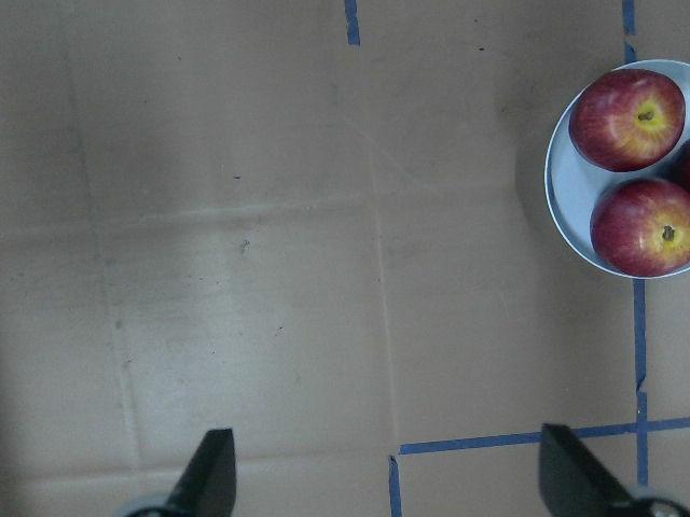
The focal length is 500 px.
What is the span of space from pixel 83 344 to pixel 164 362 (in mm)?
77

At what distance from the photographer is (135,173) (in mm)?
444

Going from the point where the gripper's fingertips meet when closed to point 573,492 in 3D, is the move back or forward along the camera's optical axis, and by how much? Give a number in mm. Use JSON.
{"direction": "back", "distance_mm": 37}

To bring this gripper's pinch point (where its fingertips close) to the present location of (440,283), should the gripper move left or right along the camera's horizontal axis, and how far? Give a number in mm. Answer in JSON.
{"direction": "right", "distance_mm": 73}

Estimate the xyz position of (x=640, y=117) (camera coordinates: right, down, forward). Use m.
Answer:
(0.216, -0.105, 0.366)

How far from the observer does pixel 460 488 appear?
1.573 feet

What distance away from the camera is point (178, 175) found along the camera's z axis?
1.456 ft

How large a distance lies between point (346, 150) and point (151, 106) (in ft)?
0.573

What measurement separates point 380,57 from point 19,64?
12.32 inches

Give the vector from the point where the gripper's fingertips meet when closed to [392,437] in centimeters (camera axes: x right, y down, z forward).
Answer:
(3.2, 11.0, 31.2)

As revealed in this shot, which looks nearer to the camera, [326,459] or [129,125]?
[129,125]

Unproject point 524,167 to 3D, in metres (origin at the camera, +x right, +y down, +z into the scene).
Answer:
(0.157, -0.082, 0.440)

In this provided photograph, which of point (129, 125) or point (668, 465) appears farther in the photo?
point (668, 465)

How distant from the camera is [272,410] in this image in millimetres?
470

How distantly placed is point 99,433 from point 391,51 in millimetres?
441

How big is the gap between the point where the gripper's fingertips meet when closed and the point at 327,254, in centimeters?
29.9

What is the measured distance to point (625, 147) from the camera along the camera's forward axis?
1.216 ft

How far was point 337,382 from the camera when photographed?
466 mm

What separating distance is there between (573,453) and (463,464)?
0.384m

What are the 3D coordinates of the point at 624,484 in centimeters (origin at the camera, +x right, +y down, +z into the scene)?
(26.8, 21.6, 47.9)

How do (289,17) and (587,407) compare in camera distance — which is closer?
(289,17)

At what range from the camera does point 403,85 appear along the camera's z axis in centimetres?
43.3

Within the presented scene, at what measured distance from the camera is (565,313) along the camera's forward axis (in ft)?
1.498

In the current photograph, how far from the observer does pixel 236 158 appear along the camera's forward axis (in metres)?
0.442

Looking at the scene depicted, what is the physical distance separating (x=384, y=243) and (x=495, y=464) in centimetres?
23.7
